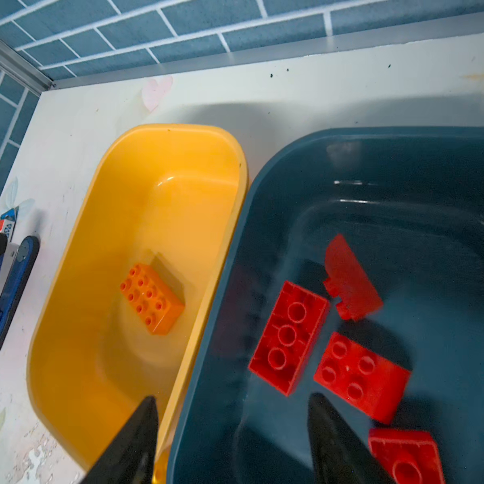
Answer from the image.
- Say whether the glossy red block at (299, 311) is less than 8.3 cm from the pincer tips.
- No
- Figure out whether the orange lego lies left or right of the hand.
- Left.
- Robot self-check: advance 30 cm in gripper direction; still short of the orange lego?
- No
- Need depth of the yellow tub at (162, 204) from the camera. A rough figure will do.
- 30 cm or so.
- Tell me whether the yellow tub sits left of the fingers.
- Yes
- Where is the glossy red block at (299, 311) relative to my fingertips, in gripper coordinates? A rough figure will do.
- Go 5 cm right, 3 cm down and 9 cm forward.
